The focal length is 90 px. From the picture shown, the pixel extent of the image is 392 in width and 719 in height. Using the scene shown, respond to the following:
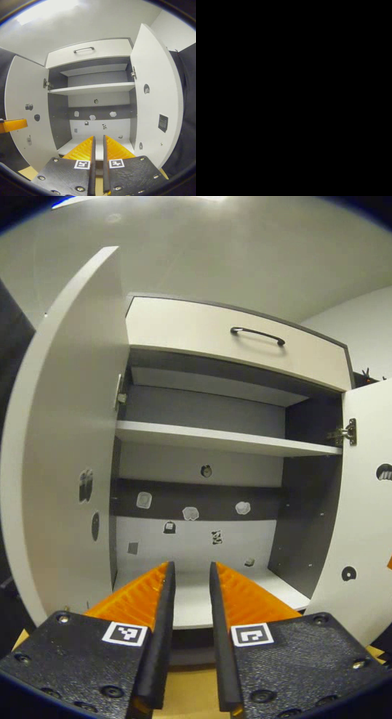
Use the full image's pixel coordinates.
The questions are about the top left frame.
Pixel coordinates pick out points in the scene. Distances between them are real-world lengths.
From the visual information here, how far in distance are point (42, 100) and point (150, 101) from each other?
439 millimetres

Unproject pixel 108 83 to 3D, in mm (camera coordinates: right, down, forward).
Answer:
(71, -118, 598)

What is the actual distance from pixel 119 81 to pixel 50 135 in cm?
58.4

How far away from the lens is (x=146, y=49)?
175 millimetres

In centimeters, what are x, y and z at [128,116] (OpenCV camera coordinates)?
(22.4, 15.5, 59.2)

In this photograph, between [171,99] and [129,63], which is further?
[129,63]

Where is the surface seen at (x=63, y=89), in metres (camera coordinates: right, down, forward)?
(-0.157, -0.043, 0.369)

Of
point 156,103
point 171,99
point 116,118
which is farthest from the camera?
point 116,118

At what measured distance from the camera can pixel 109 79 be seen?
1.970ft

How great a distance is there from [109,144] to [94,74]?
0.58 meters

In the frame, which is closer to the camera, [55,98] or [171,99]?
[171,99]

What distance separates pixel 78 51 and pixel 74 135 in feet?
2.19

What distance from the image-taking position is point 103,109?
61.3 cm

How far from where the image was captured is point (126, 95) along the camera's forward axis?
23.54 inches

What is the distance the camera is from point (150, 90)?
0.21 meters

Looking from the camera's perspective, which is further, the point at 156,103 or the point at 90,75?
the point at 90,75

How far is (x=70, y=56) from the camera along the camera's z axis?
0.39m

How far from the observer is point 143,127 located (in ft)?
0.89

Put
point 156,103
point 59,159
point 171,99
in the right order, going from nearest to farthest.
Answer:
point 59,159 → point 171,99 → point 156,103

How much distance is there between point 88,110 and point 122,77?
36.0cm

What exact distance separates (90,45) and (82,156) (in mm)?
486

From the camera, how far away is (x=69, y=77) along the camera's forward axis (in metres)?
0.63

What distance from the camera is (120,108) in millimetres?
600
